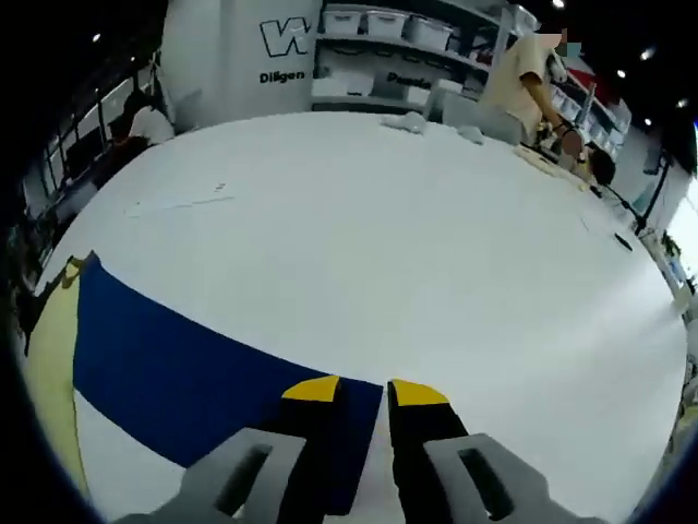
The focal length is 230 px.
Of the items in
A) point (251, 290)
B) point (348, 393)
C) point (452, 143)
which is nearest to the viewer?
point (348, 393)

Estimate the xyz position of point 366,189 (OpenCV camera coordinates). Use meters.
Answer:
(0.006, -0.107, 0.281)

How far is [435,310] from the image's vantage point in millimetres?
170

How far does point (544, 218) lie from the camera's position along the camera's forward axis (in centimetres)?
30.4

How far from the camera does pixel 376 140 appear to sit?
44.0 centimetres

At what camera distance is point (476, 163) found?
427 mm

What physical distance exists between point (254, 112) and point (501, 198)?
2.458 m

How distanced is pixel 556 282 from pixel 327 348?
0.866ft

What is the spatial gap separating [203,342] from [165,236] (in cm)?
17.1

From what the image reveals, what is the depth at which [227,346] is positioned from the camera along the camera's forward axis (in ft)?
0.448

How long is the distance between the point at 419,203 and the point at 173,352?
0.977 ft

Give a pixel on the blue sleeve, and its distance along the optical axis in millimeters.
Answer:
(185, 371), 118 millimeters

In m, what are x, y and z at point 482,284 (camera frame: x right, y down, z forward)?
(0.110, 0.010, 0.191)

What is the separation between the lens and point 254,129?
49.5 centimetres

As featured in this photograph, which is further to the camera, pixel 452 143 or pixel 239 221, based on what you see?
pixel 452 143

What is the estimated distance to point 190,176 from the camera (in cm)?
30.6

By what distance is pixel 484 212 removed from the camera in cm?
27.9
